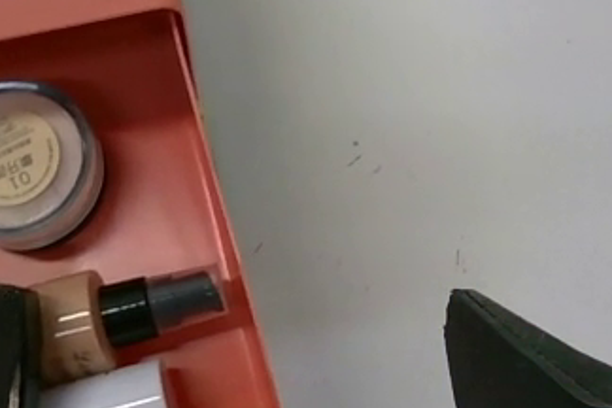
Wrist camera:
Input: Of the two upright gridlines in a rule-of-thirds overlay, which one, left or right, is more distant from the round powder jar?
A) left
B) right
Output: B)
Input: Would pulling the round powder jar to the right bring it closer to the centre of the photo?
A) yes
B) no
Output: A)
